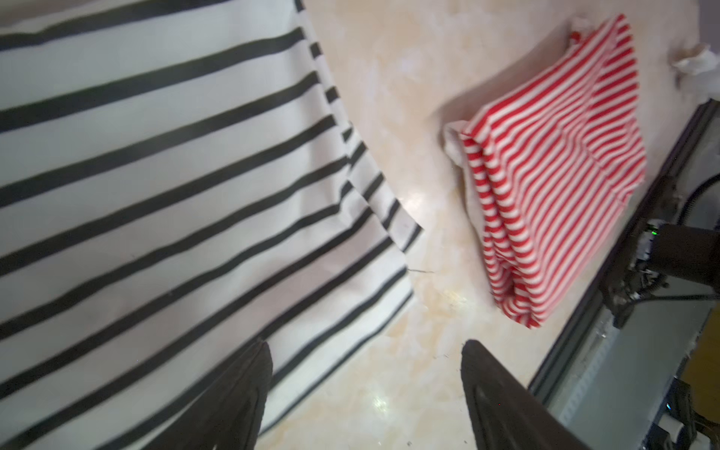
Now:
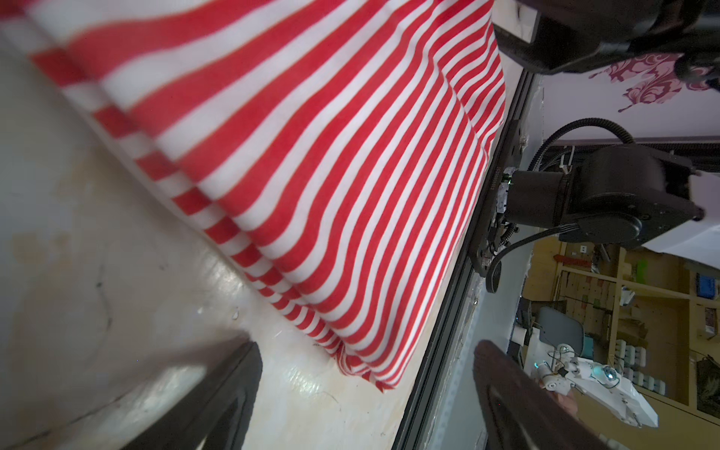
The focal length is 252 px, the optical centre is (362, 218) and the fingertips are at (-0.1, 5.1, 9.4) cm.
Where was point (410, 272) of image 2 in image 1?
[560, 258]
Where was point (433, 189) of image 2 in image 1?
[574, 222]
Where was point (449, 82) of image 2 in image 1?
[594, 157]
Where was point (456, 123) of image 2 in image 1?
[598, 182]
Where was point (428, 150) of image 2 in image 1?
[575, 198]
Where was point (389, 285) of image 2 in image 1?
[549, 259]
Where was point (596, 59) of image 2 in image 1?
out of view
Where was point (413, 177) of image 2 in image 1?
[562, 212]
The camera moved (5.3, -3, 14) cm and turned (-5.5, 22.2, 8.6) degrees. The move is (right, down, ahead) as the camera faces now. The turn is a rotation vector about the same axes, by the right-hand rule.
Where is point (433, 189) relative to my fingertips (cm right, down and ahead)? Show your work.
In image 1: (574, 222)
Lens distortion: small, but non-square pixels can throw off triangulation
Depth by eye ~ 13.7 cm
Right of the camera ~ 3.9 cm
Down from the camera ~ -1.4 cm
From the fingertips = (right, down, depth) - fingertips = (3.9, -1.4, 13.7) - (-0.1, 5.1, 9.4) = (4.0, -6.5, 4.3) cm
Between the fingers? no
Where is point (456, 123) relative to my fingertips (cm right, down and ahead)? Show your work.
In image 1: (598, 182)
Lens distortion: small, but non-square pixels can throw off triangulation
Depth by eye ~ 14.8 cm
Right of the camera ~ 5.6 cm
Down from the camera ~ -5.2 cm
From the fingertips = (right, down, depth) - fingertips = (5.6, -5.2, 14.8) - (-0.1, 5.1, 9.4) = (5.7, -10.3, 5.4) cm
Between the fingers? no
